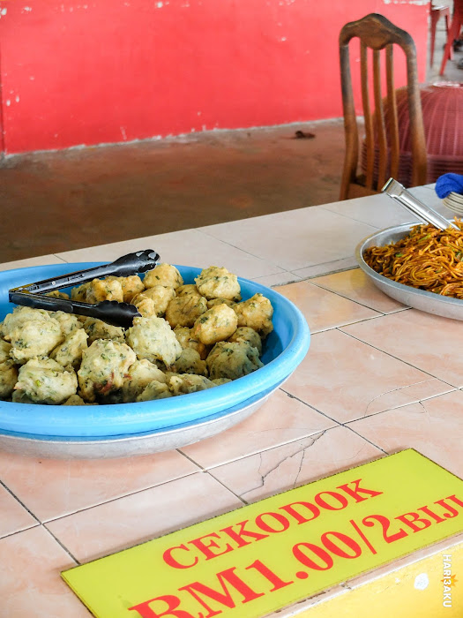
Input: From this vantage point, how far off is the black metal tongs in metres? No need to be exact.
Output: 1.7 meters
